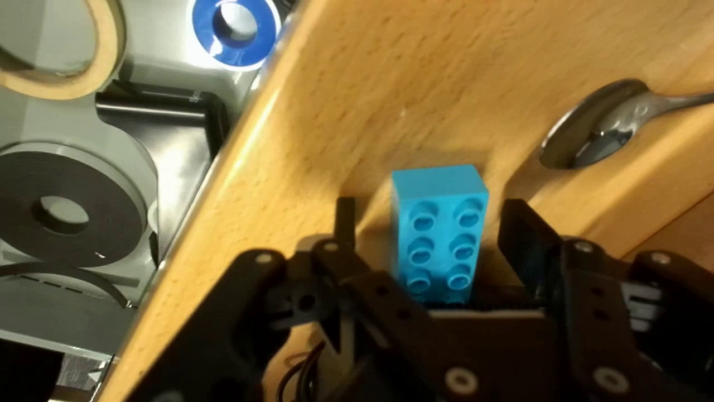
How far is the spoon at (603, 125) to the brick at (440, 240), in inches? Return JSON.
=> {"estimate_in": 2.7}
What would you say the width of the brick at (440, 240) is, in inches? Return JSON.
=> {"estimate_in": 1.3}
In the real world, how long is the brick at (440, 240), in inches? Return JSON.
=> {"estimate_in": 2.2}
